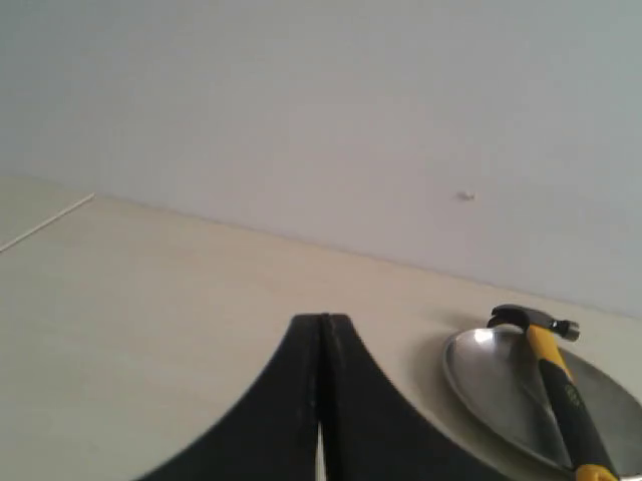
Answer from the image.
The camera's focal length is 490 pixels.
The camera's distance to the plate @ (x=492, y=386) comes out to 19.1 in.
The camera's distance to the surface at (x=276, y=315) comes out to 20.7 in.
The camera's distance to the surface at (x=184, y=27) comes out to 24.2 in.
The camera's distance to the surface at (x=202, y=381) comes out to 16.3 in.
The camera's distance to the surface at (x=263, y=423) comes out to 2.8 in.
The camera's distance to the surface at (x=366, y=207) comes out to 27.0 in.
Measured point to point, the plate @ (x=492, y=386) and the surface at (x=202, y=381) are 10.9 in apart.
